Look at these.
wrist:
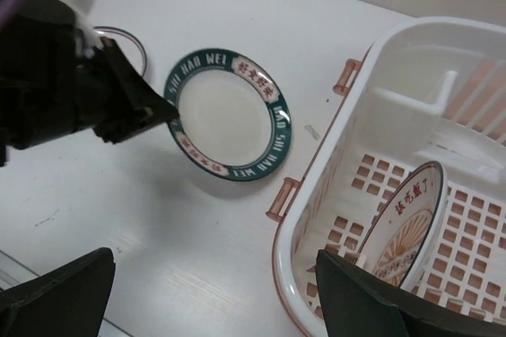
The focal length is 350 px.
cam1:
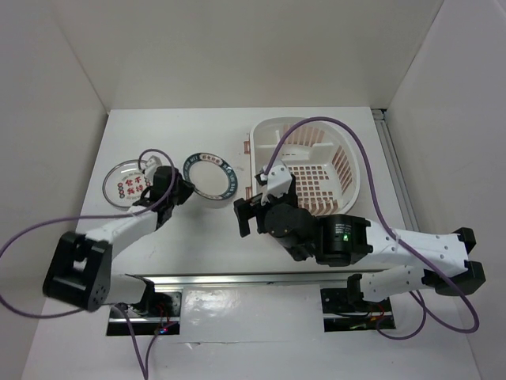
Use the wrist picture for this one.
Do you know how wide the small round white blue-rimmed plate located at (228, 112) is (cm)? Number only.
19.7
